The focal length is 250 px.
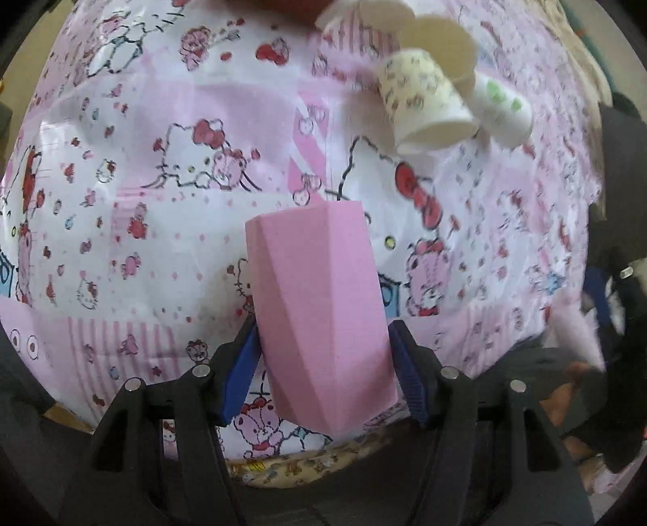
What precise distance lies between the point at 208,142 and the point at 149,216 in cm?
6.2

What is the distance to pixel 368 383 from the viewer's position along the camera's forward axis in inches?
3.60

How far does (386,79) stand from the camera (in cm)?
14.5

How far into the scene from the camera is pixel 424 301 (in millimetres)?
186

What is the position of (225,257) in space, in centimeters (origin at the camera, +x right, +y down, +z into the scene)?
(-5.9, -0.1, 13.9)

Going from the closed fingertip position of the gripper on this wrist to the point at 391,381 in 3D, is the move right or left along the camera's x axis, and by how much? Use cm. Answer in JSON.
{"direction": "right", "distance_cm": 2.9}

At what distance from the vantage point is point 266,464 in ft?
0.71

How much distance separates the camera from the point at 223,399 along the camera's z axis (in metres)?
0.06

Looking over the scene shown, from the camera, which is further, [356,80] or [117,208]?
[356,80]

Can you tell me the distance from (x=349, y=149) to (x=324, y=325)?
136 mm

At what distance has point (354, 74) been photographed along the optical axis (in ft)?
0.55

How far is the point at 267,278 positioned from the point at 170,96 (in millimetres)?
152

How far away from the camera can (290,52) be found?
14.6 centimetres

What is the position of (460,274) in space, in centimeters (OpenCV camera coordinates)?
(12.2, 1.3, 20.1)

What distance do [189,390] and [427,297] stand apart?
0.581 feet

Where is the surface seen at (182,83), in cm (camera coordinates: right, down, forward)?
(-10.3, -12.7, 12.4)

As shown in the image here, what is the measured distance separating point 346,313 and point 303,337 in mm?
18

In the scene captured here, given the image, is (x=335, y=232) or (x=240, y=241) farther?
(x=240, y=241)

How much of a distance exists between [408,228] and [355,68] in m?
0.14

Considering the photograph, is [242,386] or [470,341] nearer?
[242,386]

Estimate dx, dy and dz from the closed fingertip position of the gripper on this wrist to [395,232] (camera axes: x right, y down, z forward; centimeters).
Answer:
(5.2, -5.5, 4.7)

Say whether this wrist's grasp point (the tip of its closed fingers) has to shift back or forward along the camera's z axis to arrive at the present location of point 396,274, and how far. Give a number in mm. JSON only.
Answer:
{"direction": "forward", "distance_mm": 50}

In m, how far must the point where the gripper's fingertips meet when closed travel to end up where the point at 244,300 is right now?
0.05

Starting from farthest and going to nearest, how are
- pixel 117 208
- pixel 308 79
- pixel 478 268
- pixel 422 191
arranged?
pixel 478 268, pixel 422 191, pixel 308 79, pixel 117 208

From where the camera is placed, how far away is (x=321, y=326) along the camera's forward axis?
0.291ft

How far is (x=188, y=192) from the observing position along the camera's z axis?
13.4 cm

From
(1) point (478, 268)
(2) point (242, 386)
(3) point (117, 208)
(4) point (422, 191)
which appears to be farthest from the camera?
(1) point (478, 268)
